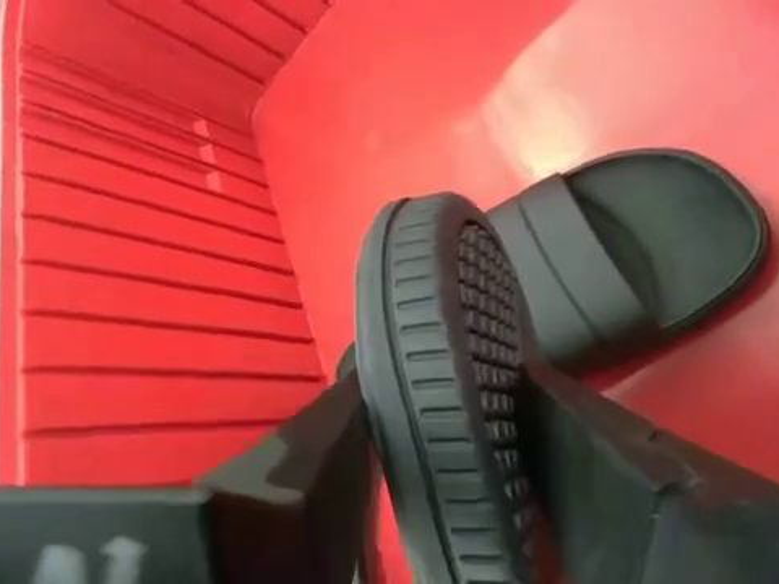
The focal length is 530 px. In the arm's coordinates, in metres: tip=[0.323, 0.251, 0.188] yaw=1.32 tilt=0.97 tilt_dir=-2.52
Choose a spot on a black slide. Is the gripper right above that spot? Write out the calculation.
Black slide: pixel (635, 236)
Spot straight below the gripper: (742, 398)
Offset right in the picture ≈ -0.024 m
Offset up in the picture ≈ 0.072 m
Picture right, in the arm's axes = (cos(yaw), sin(yaw)) = (cos(1.32), sin(1.32)) = (0.248, 0.969)
Picture up, in the arm's axes = (-sin(yaw), cos(yaw)) = (-0.969, 0.248)
Move = offset right × picture right + offset up × picture up = -0.024 × (0.248, 0.969) + 0.072 × (-0.969, 0.248) = (-0.076, -0.005) m
Goal = tip + move = (0.323, 0.251) + (-0.076, -0.005) = (0.247, 0.246) m
Length of the move = √((-0.076)² + (-0.005)²) = 0.076 m
Lined up (within 0.02 m)? 0.076 ≥ 0.02, so no
